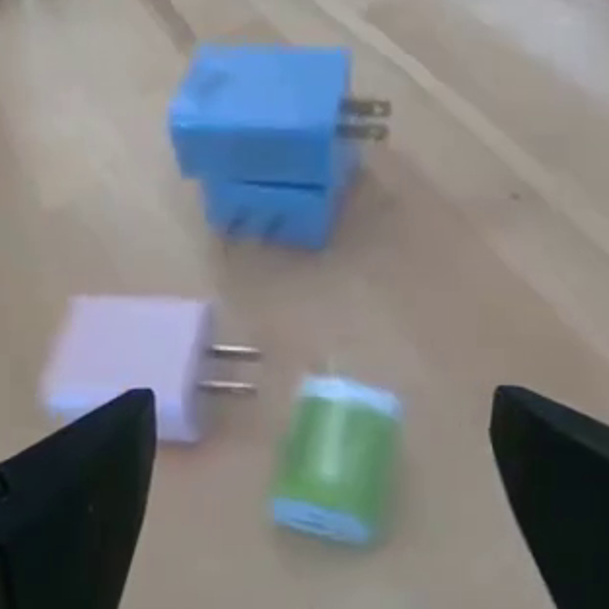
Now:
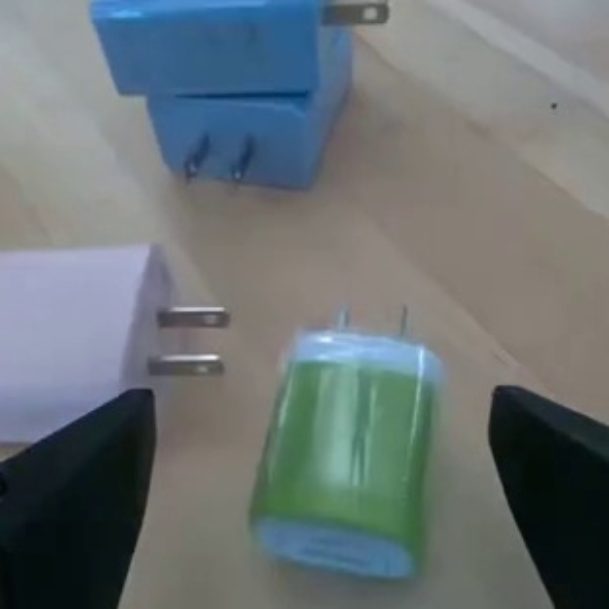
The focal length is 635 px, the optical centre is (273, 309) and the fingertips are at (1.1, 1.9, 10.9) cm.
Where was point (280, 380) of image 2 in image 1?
[291, 406]
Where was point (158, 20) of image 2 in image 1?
[217, 131]
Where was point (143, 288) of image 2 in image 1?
[197, 334]
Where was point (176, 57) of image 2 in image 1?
[227, 156]
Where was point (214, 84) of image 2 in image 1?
[252, 176]
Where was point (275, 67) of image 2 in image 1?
[299, 168]
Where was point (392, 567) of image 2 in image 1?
[355, 536]
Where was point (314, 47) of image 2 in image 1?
[329, 156]
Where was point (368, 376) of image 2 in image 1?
[350, 410]
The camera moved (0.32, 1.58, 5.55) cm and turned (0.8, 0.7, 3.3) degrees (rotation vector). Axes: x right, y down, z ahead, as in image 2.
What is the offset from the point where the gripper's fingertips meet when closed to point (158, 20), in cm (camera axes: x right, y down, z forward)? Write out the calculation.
In image 1: (217, 131)
Lens distortion: small
Corrected for the turn = (217, 131) rotated by (-0.8, -0.7, -3.3) degrees = (200, 144)
Shift in y = 144 − 20 = 124 px
Pixels from centre = 144 − 309 = -165 px
Depth = (focal length × move down − pixels from centre × move ahead) / shift = (635 × 1.58 − (-165) × 5.55) / 124 = (1003.3 − (-915.75)) / 124 = 1919.05 / 124 = 15.5 cm
Right of the camera = (x − centre x) × depth / focal length = (158 − 273) × 15.5 / 635 = -2.8 cm
Down from the camera = (y − centre y) × depth / focal length = (20 − 309) × 15.5 / 635 = -7.1 cm
From the fingertips = (right, down, depth) − fingertips = (-2.8, -7.1, 15.5) − (1.1, 1.9, 10.9) = (-3.9, -9.0, 4.6) cm
Would closing now pinch that exact spot? no
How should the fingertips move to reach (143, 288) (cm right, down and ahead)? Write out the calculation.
In image 1: (197, 334)
Lens distortion: small
Corrected for the turn = (197, 334) rotated by (-0.8, -0.7, -3.3) degrees = (191, 347)
Shift in y = 347 − 288 = 59 px
Pixels from centre = 347 − 309 = 38 px
Depth = (focal length × move down − pixels from centre × move ahead) / shift = (635 × 1.58 − 38 × 5.55) / 59 = (1003.3 − 210.9) / 59 = 792.4 / 59 = 13.4 cm
Right of the camera = (x − centre x) × depth / focal length = (143 − 273) × 13.4 / 635 = -2.7 cm
Down from the camera = (y − centre y) × depth / focal length = (288 − 309) × 13.4 / 635 = -0.4 cm
From the fingertips = (right, down, depth) − fingertips = (-2.7, -0.4, 13.4) − (1.1, 1.9, 10.9) = (-3.8, -2.3, 2.5) cm
Would closing now pinch that exact spot? no
